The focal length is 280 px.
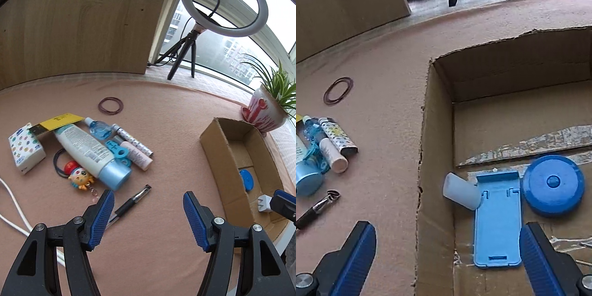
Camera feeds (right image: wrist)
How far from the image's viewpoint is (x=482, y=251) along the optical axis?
191mm

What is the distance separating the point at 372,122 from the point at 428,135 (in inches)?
5.48

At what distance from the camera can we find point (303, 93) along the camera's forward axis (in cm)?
43.4

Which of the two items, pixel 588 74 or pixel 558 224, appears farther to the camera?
pixel 588 74

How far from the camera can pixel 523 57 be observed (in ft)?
0.793

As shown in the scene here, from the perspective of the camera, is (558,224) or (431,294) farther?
(558,224)

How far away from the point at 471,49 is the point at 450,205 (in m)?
0.138

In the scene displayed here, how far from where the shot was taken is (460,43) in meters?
0.354

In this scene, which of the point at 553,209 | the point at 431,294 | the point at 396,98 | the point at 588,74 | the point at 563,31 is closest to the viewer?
the point at 431,294

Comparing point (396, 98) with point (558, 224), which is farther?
point (396, 98)

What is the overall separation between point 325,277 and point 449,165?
17.2 cm

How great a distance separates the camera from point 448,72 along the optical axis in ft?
0.850

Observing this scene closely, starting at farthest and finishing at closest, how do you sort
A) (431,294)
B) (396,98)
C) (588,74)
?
1. (396,98)
2. (588,74)
3. (431,294)

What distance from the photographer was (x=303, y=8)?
1.428ft

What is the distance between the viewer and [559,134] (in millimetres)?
230

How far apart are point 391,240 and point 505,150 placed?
12.9 cm

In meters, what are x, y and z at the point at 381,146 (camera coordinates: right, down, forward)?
(-0.069, -0.002, 0.301)

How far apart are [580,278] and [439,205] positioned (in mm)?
136

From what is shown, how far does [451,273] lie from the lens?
191 millimetres

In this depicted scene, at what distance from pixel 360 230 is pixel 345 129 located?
259 mm

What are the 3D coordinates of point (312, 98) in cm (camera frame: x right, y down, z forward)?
(-21.2, -8.0, 41.0)

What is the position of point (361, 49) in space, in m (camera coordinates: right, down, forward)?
(-0.137, -0.165, 0.430)

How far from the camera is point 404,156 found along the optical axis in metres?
0.282
